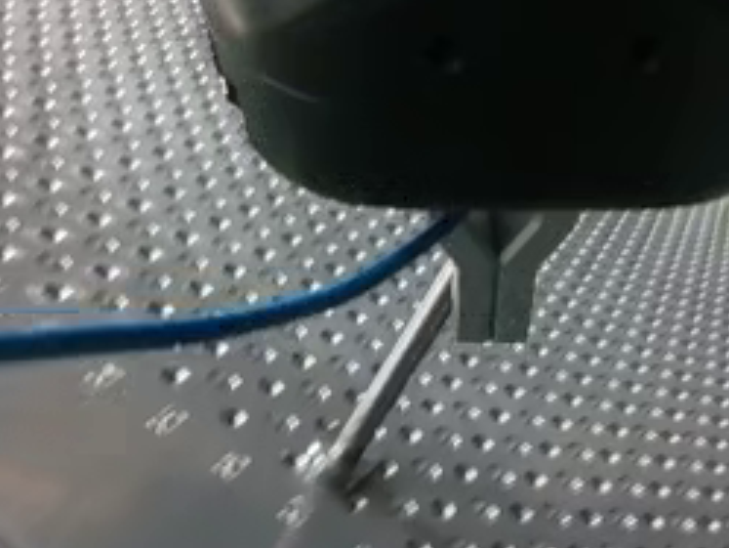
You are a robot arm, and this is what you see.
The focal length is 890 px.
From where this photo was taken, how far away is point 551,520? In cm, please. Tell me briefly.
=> The depth is 26.7 cm.
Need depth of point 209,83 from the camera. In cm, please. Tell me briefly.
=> Approximately 42.4 cm.
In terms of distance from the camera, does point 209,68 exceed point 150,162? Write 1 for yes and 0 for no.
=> 1
